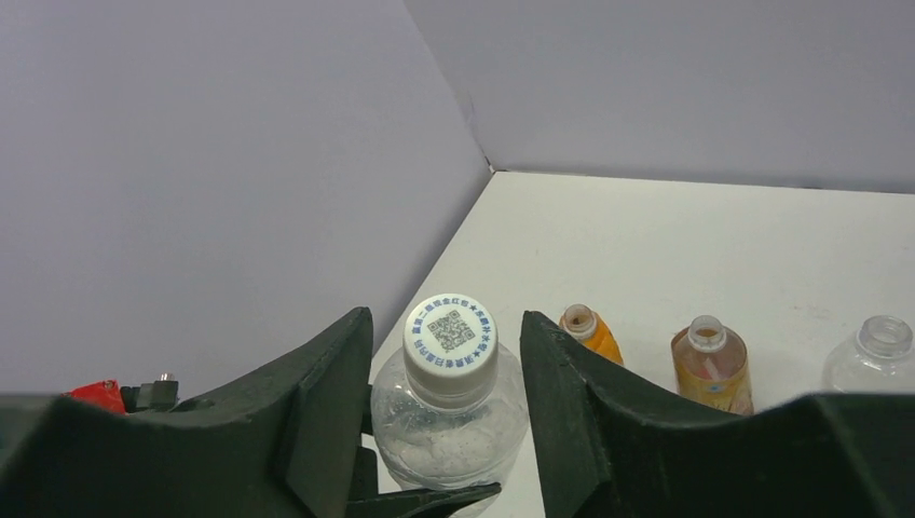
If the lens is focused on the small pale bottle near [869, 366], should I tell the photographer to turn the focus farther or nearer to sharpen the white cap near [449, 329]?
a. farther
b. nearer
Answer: b.
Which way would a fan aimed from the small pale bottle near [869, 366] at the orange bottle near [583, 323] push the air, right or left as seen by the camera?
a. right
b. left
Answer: b.
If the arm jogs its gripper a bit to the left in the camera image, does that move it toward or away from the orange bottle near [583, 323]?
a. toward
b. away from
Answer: b.
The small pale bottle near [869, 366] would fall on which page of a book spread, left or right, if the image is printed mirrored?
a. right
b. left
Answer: b.
